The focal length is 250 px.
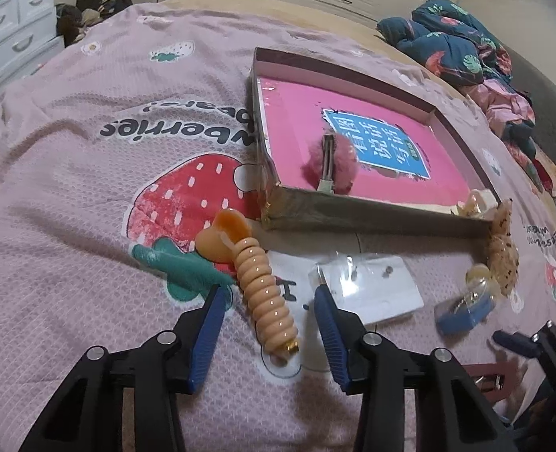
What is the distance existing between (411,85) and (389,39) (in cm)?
95.1

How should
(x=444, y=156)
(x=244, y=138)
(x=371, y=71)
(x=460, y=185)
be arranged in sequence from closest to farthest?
(x=244, y=138), (x=460, y=185), (x=444, y=156), (x=371, y=71)

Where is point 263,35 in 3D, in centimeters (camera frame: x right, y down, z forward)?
(-2.3, -34.3, 34.7)

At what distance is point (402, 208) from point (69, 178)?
8.98 inches

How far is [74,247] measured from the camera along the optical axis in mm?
107

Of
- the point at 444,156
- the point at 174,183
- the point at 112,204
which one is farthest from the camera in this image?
the point at 444,156

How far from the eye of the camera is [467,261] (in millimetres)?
187

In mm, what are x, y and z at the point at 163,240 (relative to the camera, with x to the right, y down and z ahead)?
(-62, 8, 125)

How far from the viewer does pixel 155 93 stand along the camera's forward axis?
19.2 centimetres

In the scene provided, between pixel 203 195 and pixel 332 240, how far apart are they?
0.09 metres

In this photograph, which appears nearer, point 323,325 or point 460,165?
point 323,325

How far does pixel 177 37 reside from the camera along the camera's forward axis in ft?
0.93

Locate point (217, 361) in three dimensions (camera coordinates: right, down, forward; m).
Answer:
(-0.028, 0.063, 0.099)

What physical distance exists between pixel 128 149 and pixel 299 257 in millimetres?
149

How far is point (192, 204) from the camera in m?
0.14

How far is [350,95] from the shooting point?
0.976 ft

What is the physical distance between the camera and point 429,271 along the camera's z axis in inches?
6.52

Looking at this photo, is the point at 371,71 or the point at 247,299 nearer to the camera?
the point at 247,299

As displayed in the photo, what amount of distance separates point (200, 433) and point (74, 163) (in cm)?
19.6

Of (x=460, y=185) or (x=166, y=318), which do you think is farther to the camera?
(x=460, y=185)

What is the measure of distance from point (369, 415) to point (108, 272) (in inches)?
5.11

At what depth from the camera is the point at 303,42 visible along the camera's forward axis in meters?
0.37

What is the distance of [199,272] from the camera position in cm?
11.7
